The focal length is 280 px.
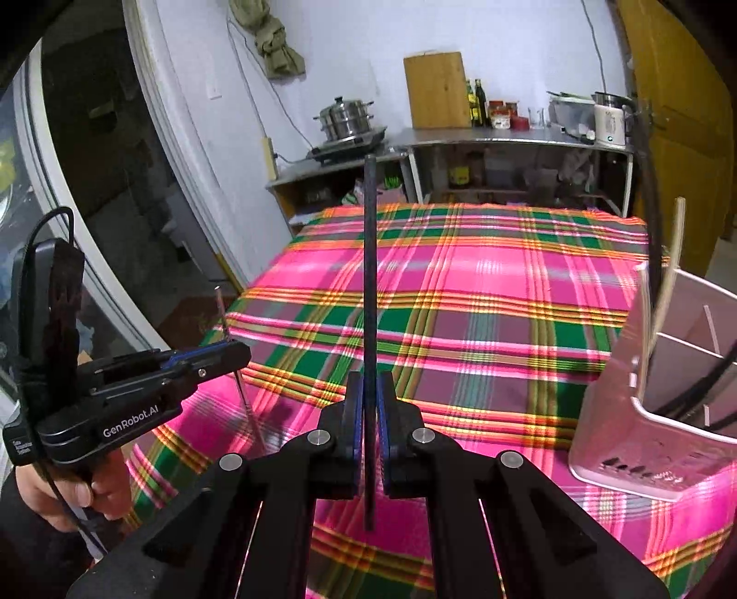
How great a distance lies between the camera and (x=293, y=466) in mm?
66

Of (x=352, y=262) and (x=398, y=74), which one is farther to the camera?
(x=398, y=74)

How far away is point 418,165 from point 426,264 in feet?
3.159

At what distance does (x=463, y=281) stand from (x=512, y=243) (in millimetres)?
125

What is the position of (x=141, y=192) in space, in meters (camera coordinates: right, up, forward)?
(-2.298, 1.203, 2.047)

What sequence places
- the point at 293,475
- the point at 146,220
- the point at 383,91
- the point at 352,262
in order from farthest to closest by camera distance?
1. the point at 146,220
2. the point at 383,91
3. the point at 352,262
4. the point at 293,475

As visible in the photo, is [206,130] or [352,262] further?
[206,130]

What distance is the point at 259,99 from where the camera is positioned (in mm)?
1097

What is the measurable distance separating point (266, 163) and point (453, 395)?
1.421m

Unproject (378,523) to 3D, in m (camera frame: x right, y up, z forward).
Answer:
(0.010, -0.165, 0.173)

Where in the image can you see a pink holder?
(645, 415)

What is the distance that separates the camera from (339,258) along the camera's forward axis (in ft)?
1.540

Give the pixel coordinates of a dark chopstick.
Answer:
[370, 286]

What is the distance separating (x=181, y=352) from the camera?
16.1 centimetres

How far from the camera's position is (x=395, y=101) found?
1238 millimetres

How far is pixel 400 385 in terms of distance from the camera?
26.6 centimetres

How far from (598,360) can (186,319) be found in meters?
2.258

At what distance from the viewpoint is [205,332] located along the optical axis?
1.623 m

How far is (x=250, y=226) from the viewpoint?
1.278 meters
